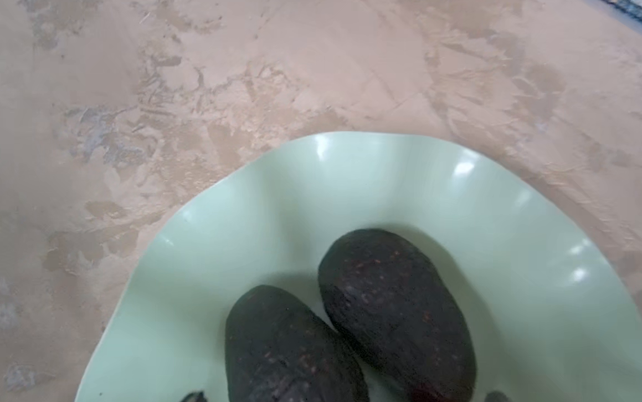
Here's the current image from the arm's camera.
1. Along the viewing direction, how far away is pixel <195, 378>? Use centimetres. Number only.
18.5
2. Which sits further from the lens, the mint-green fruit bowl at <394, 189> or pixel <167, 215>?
pixel <167, 215>
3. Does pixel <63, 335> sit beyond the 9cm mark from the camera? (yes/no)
yes
